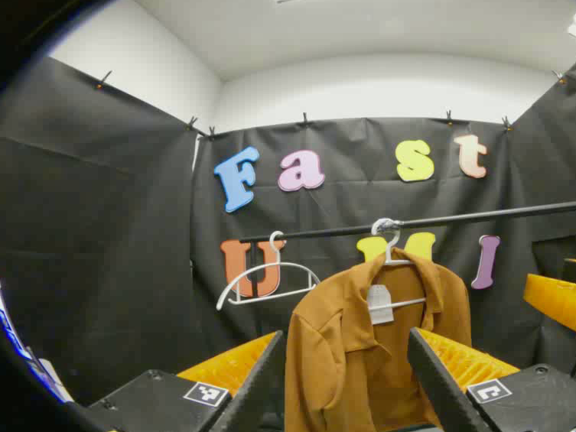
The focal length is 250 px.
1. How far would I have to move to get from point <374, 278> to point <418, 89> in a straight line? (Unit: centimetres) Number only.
186.5
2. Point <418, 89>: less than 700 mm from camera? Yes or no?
No
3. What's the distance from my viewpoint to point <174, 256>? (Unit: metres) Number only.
1.039
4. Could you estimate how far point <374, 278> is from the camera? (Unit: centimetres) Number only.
41.7
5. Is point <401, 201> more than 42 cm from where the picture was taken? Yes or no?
Yes
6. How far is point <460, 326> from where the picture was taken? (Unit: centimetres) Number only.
33.1
